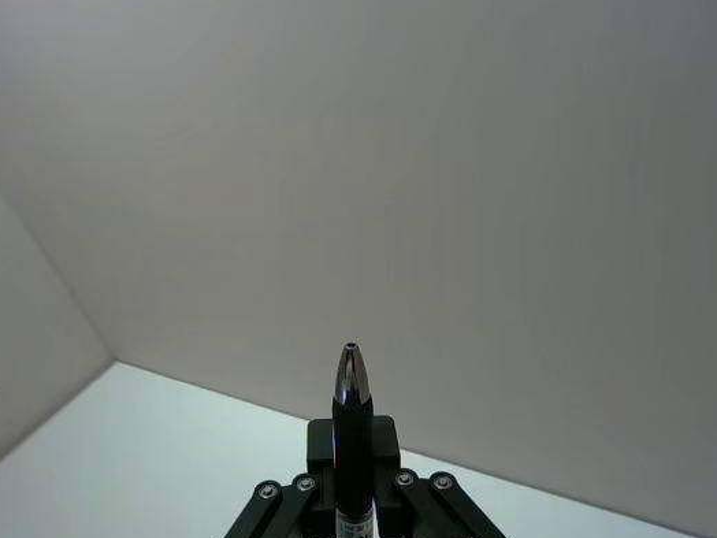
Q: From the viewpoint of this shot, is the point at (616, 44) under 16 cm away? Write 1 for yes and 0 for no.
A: 0
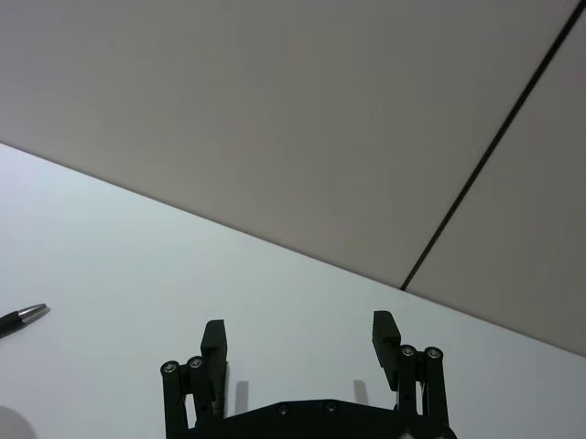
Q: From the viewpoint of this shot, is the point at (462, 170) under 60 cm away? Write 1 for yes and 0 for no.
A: 1
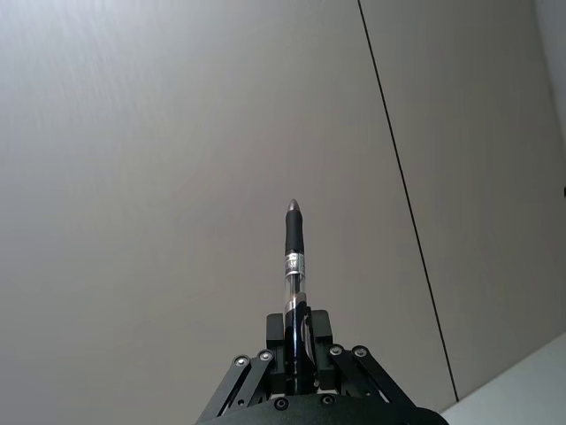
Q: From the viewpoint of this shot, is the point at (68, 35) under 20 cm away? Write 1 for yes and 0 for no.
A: 0
